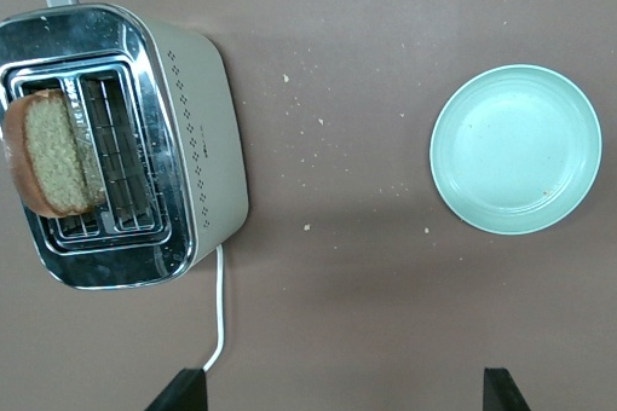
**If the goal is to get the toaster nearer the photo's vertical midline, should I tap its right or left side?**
left

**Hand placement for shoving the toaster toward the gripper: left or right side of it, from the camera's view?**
left

